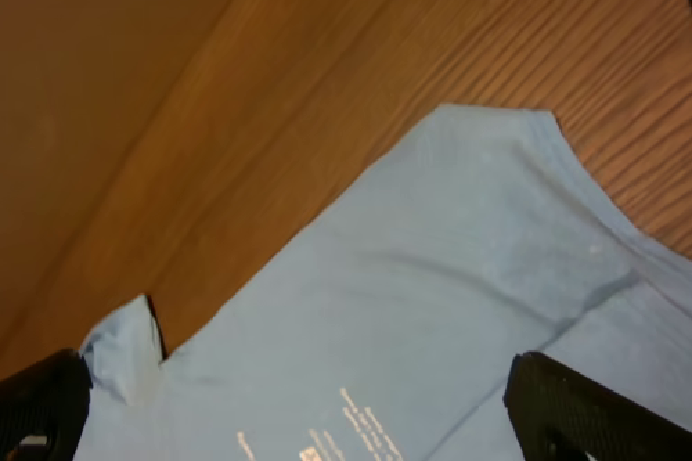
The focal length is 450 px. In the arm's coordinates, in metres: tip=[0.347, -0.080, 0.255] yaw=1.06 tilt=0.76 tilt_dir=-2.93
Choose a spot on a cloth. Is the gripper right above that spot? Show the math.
Cloth: pixel (472, 262)
Spot straight below the gripper: (496, 296)
Error right in the picture ≈ -0.016 m
Error up in the picture ≈ 0.024 m
Picture right, in the arm's axes = (cos(yaw), sin(yaw)) = (cos(1.06), sin(1.06)) = (0.489, 0.872)
Picture up, in the arm's axes = (-sin(yaw), cos(yaw)) = (-0.872, 0.489)
Move = error right × picture right + error up × picture up = -0.016 × (0.489, 0.872) + 0.024 × (-0.872, 0.489) = (-0.029, -0.002) m
New position = tip + move = (0.347, -0.080) + (-0.029, -0.002) = (0.318, -0.082) m
Distance to move = √((-0.029)² + (-0.002)²) = 0.029 m
Lined up (within 0.02 m)? 0.029 ≥ 0.02, so no
